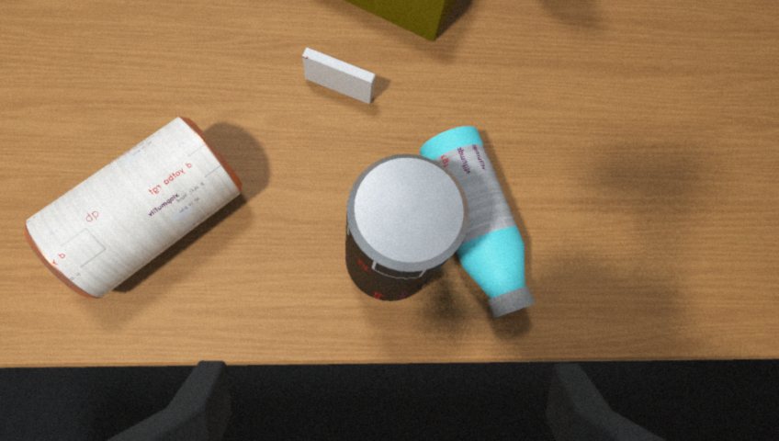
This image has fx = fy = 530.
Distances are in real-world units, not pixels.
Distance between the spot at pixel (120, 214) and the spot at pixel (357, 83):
192mm
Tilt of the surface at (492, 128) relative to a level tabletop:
0 deg
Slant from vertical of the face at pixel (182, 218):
22 deg
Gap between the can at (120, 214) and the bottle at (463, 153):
132mm
